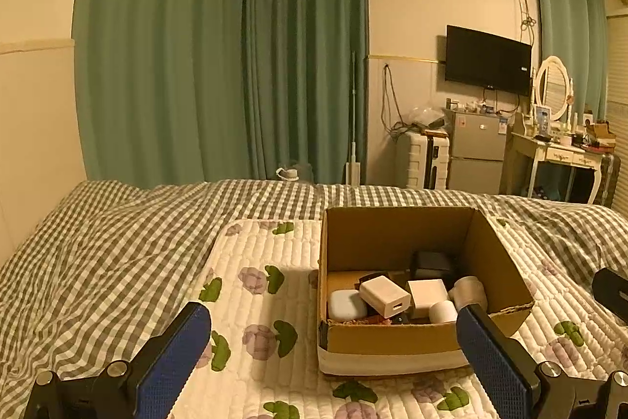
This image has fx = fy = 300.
To push the grey cylinder seen at x=468, y=290 off the nearer of the photo's left and right edges, which side of it do I poke, right or left?

left

Which side of the image is free of the black case seen at x=433, y=264, left or right?

left

Suppose you stand behind the camera facing the same way. Which shoulder, left or right, is the white cube adapter closer to?

right

